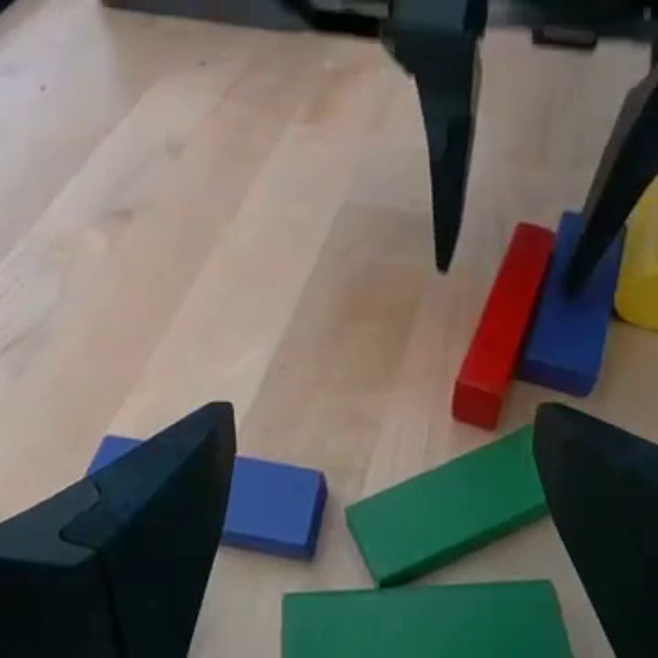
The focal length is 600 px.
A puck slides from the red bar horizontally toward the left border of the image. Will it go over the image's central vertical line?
yes
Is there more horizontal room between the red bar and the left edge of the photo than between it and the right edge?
yes
